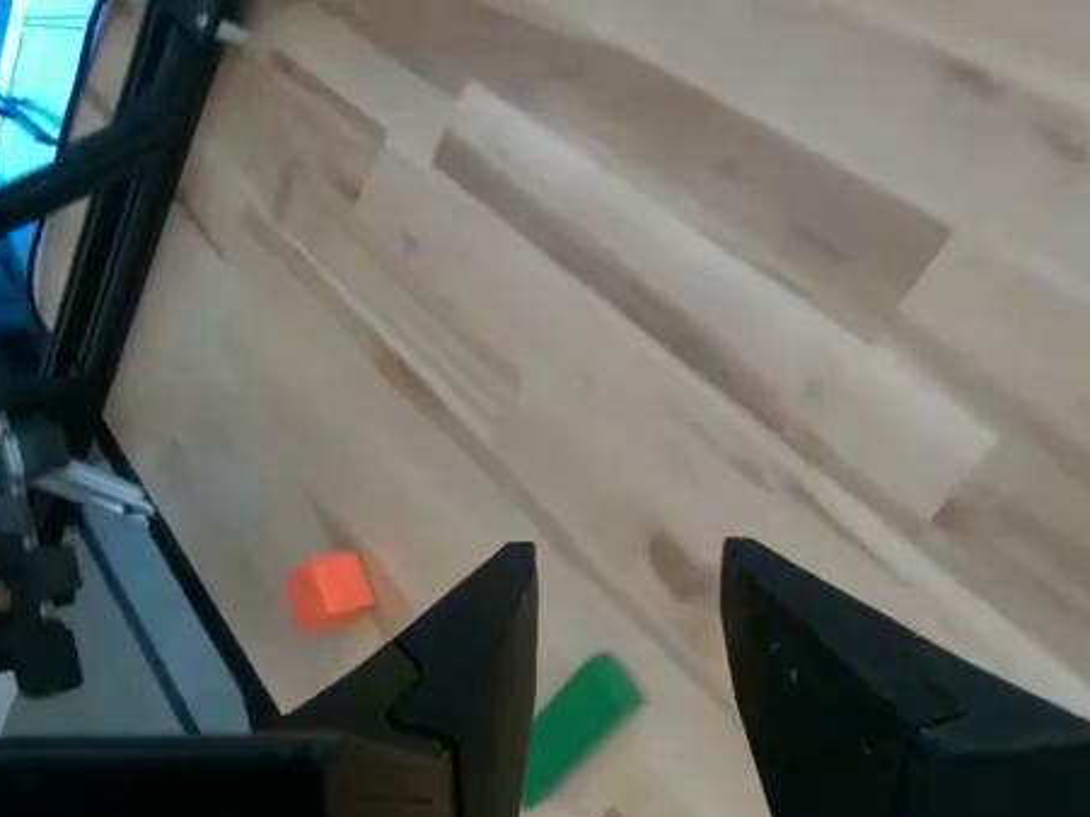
[request] in camera coordinates (x right, y down, z forward), what is the position of the green bar? use cm.
[reply] (0.7, 11.7, 32.4)
